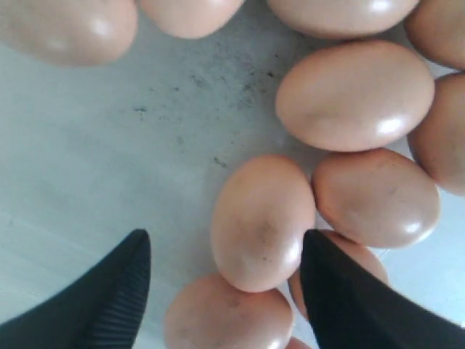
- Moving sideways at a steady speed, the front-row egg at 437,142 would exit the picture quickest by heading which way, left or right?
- Right.
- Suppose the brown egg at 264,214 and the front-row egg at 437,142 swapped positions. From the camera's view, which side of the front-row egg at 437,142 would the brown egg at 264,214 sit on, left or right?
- Right.
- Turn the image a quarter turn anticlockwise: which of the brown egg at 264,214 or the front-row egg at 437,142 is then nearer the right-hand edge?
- The brown egg.
